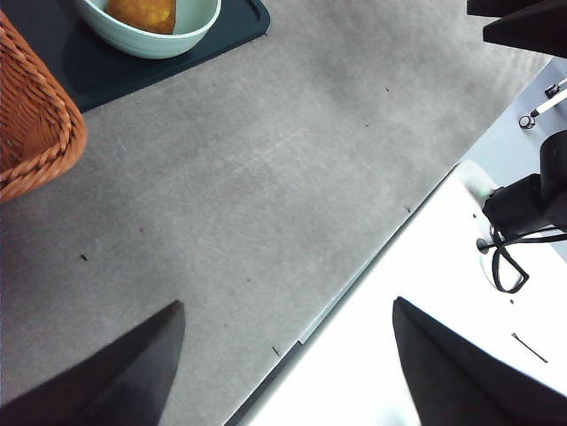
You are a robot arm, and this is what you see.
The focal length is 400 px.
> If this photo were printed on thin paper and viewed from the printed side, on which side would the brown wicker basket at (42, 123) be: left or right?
Left
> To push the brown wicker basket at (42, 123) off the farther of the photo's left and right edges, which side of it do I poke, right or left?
Left
